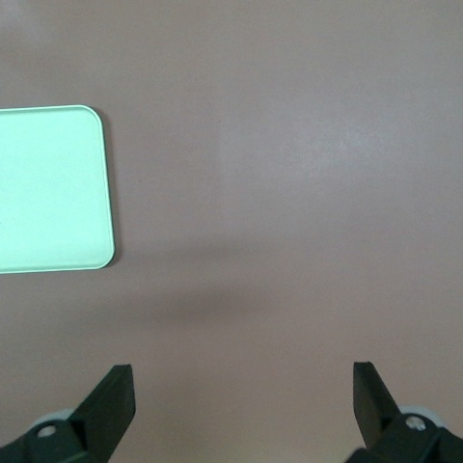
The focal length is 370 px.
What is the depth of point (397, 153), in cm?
60.3
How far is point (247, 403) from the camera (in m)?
0.66
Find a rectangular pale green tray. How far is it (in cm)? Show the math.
Location: (33, 197)
Opposite edges: (28, 108), (36, 270)
Span in the image = sqrt((36 - 28)**2 + (270 - 108)**2) = 162 px
Physical span ~ 26.7 cm
Distance = focal length * physical span / span in the image = 370 * 26.7 / 162 = 61.0 cm
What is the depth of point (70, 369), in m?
0.65
